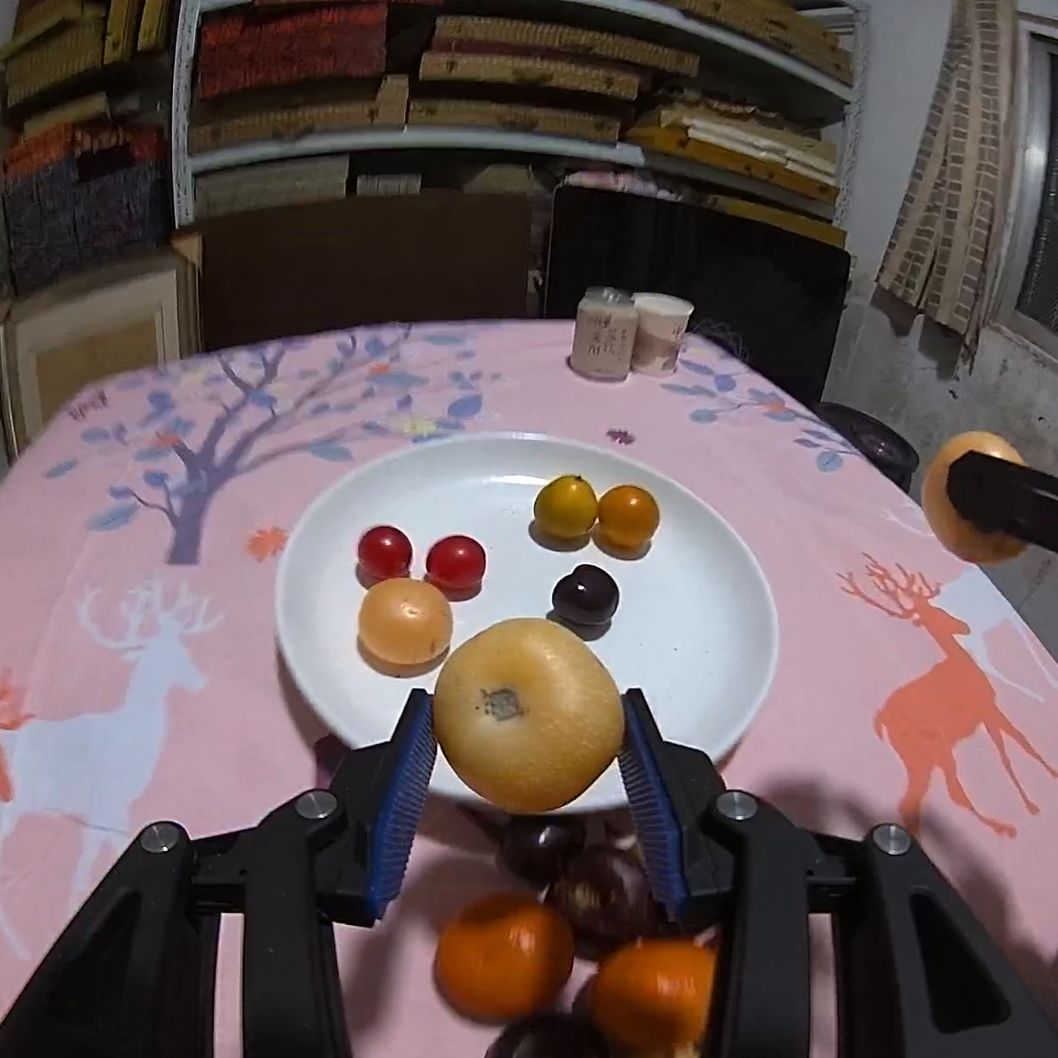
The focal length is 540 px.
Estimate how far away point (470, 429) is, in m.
0.435
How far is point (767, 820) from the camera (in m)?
0.070
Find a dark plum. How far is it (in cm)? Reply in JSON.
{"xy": [583, 591], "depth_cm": 26.1}
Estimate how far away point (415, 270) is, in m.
1.134
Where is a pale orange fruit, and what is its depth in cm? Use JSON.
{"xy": [404, 622], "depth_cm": 23.2}
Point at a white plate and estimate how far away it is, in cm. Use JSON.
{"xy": [706, 625], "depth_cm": 28.1}
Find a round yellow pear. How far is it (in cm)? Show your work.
Location: (527, 714)
Edge pixels: (466, 641), (586, 790)
Apparent size = √((586 − 466)² + (790 − 641)²) = 191 px
Physical size ≈ 4.1 cm
Distance = focal length × physical size / apparent size = 540 × 4.1 / 191 = 11.6 cm
